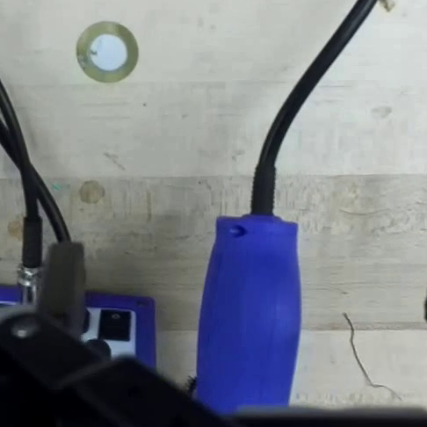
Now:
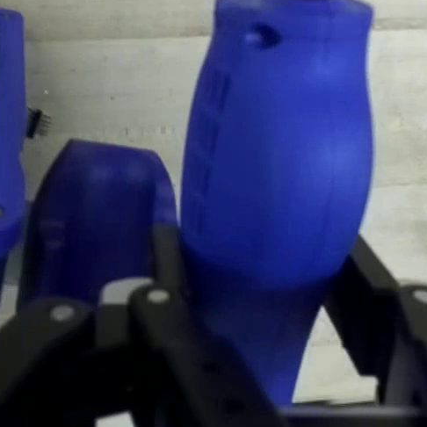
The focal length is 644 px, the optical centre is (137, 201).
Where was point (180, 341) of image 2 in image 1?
on the gripper
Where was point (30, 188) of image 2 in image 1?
out of view
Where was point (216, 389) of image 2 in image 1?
on the gripper
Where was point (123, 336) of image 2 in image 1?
on the gripper
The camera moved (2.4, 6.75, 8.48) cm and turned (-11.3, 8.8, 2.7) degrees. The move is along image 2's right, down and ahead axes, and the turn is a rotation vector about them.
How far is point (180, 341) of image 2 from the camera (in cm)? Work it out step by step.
Same point in image 1: it moves with the camera, so can't triangulate
Depth by eye ≈ 10.4 cm
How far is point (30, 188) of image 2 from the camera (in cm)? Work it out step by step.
Same point in image 1: out of view, so can't triangulate
Depth by eye ≈ 31.7 cm
